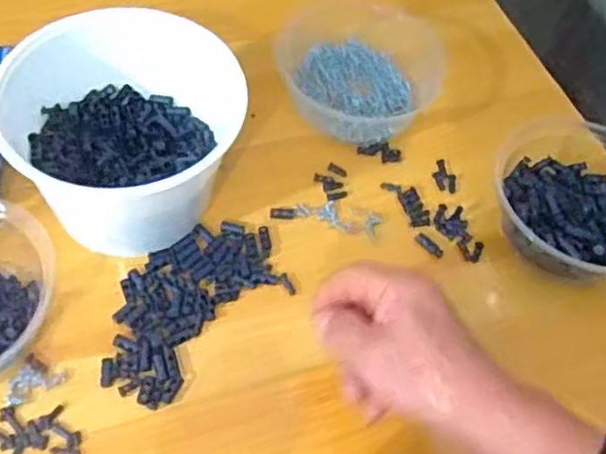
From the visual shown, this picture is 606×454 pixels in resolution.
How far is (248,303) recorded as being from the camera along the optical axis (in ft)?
1.676

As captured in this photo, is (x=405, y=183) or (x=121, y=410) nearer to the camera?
(x=121, y=410)

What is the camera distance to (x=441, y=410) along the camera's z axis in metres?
0.370

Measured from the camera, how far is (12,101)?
1.584 feet

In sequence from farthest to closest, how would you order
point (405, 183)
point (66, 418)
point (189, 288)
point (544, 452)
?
point (405, 183) → point (189, 288) → point (66, 418) → point (544, 452)

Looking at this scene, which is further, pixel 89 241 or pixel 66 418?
pixel 89 241

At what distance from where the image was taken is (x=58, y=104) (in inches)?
20.49

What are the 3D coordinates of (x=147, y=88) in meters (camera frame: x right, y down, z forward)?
(-0.124, -0.110, 0.551)

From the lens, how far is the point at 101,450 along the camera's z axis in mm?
452

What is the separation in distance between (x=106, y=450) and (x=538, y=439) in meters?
0.257

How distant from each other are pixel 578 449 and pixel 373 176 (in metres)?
0.278

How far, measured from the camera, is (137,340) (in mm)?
486

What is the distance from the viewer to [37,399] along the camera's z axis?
462 millimetres

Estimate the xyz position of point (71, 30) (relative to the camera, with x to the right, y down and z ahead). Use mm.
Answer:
(-168, -142, 496)

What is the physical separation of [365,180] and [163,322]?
19.9cm

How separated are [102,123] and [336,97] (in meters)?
0.206

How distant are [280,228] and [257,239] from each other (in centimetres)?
2.2

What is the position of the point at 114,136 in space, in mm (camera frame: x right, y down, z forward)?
(-145, -70, 535)

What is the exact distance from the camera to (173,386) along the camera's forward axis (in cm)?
47.3

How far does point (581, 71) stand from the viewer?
99.4cm

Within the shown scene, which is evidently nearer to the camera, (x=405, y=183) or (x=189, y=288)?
(x=189, y=288)

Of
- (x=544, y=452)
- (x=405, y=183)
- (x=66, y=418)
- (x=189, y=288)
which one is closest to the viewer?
(x=544, y=452)

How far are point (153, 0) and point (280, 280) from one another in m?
0.374
